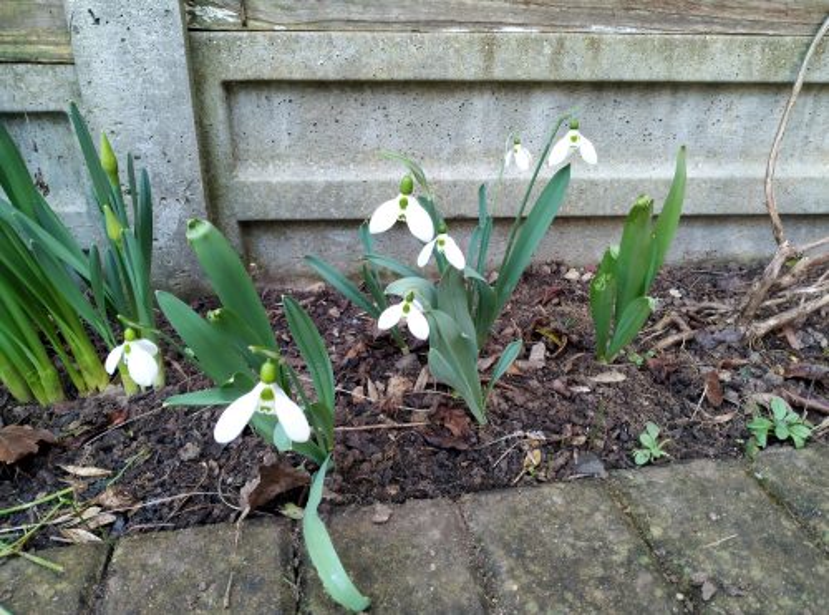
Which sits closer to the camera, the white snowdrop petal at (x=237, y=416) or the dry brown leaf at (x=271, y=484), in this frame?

The white snowdrop petal.

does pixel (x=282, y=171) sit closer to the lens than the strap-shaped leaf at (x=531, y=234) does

Nope.

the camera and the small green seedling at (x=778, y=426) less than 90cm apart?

Yep.

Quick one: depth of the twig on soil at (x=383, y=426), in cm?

53cm.

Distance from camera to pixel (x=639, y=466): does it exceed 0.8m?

Nope.

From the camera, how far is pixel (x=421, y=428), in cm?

53cm.

